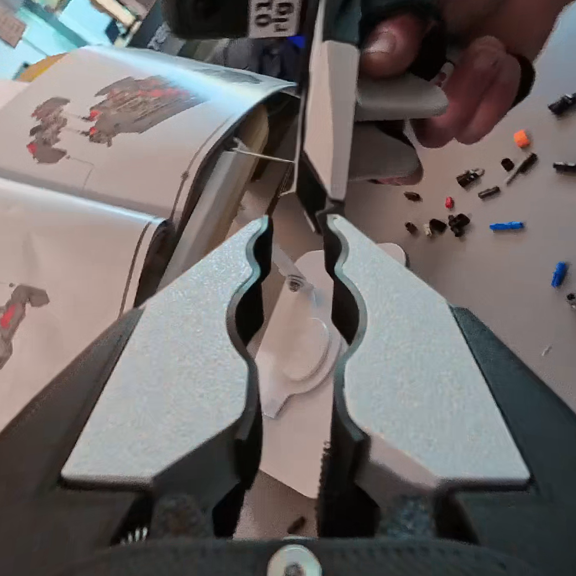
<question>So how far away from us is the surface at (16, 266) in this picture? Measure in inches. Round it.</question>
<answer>Roughly 11 in.</answer>
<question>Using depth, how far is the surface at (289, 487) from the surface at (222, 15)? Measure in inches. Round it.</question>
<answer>Approximately 14 in.</answer>
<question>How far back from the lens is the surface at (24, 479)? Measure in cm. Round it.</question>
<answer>Looks like 6 cm.</answer>
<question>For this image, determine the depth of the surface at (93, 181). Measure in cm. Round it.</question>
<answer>I'd estimate 31 cm.</answer>
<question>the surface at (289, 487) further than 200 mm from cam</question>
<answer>Yes.</answer>
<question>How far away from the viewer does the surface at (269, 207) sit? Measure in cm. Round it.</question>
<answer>Its depth is about 65 cm.</answer>
